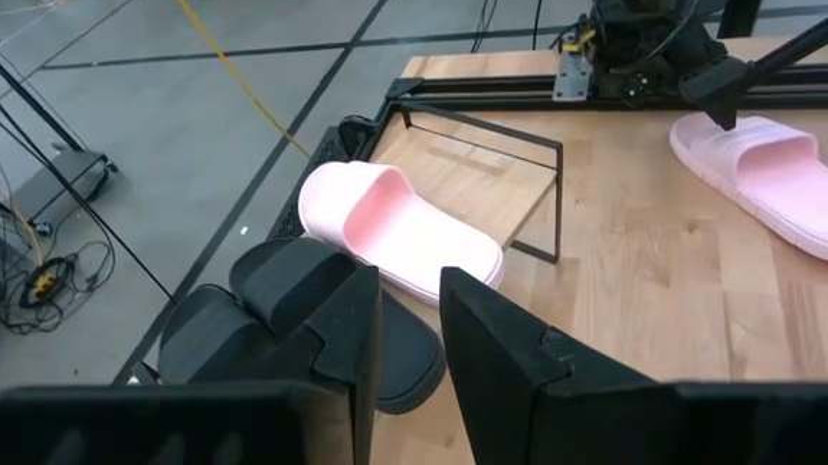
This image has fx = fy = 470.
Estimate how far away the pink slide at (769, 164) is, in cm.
54.7
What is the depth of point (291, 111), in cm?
258.0
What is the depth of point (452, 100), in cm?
82.4
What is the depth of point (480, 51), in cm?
247.6
